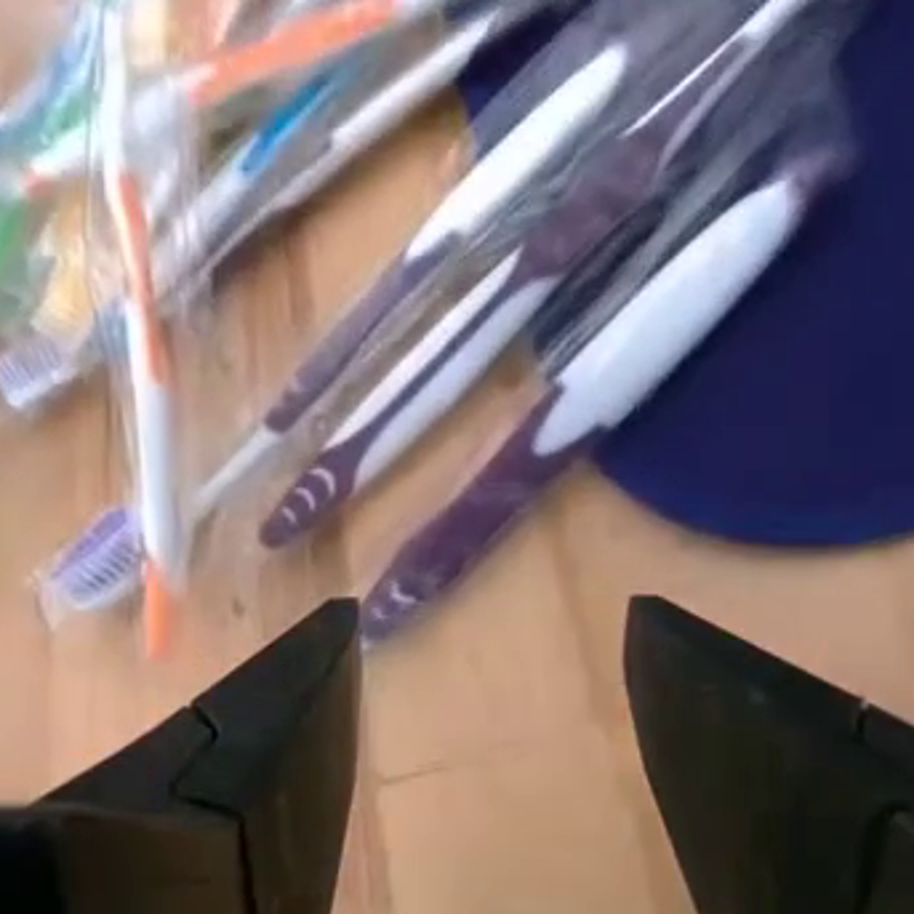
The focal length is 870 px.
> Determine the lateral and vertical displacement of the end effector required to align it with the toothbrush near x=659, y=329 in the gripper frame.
right 34 millimetres, up 28 millimetres
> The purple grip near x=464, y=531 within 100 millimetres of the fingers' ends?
yep
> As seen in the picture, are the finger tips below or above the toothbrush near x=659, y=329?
below
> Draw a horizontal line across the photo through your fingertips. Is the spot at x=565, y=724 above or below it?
below
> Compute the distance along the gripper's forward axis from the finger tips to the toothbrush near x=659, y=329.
56 millimetres
